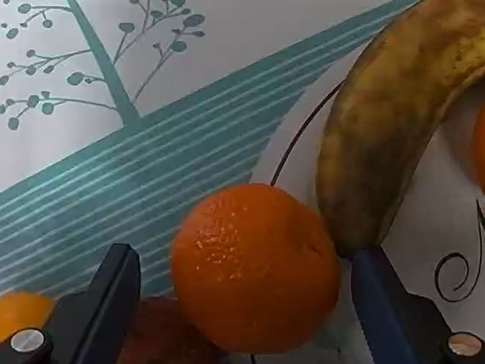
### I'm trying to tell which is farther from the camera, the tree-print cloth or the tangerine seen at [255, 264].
The tree-print cloth

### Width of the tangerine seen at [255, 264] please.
4.1 centimeters

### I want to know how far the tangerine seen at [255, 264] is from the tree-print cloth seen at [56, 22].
12.4 centimeters

